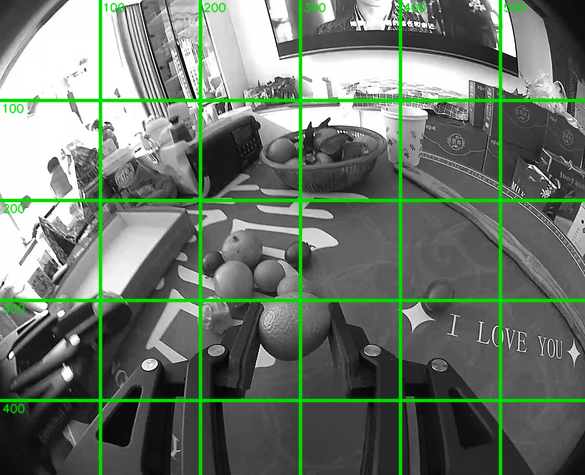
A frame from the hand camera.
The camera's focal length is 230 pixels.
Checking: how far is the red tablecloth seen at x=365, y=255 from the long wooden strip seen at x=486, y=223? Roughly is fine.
The vector from the red tablecloth seen at x=365, y=255 to the long wooden strip seen at x=486, y=223 has a length of 6 inches.
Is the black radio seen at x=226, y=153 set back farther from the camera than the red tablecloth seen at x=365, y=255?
Yes
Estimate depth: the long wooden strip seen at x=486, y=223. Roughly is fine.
The long wooden strip seen at x=486, y=223 has a depth from the camera of 7 inches.
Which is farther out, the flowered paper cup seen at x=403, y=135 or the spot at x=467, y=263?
Of the two, the flowered paper cup seen at x=403, y=135 and the spot at x=467, y=263, the farther is the flowered paper cup seen at x=403, y=135.
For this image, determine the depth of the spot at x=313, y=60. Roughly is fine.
The photo places the spot at x=313, y=60 at a depth of 52 inches.
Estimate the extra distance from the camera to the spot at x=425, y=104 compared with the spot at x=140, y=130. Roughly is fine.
The camera's distance to the spot at x=425, y=104 is greater than its distance to the spot at x=140, y=130 by 28 inches.
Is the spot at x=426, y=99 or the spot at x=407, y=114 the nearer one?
Between the spot at x=426, y=99 and the spot at x=407, y=114, the one more in the foreground is the spot at x=407, y=114.
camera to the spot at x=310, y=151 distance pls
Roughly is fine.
The depth of the spot at x=310, y=151 is 10 inches.
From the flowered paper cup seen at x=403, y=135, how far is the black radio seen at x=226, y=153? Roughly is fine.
The actual distance between the flowered paper cup seen at x=403, y=135 and the black radio seen at x=226, y=153 is close to 11 inches.
